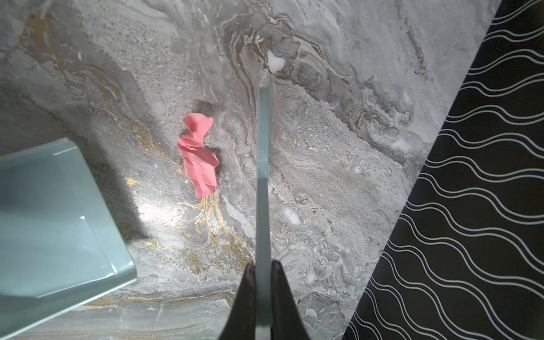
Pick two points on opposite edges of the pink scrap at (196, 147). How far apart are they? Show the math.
Physical size ≈ 8.6 cm
Edges: (193, 113), (202, 197)
Size in the image = √((202 - 193)² + (197 - 113)²) = 84 px
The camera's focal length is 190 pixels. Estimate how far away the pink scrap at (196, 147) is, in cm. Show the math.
Depth = focal length × physical size / size in the image = 190 × 8.6 / 84 = 19.5 cm
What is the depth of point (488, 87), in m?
0.314
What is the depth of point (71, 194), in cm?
17.5
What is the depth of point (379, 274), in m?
0.387
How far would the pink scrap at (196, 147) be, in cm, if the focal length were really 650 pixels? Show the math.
Depth = focal length × physical size / size in the image = 650 × 8.6 / 84 = 66.5 cm
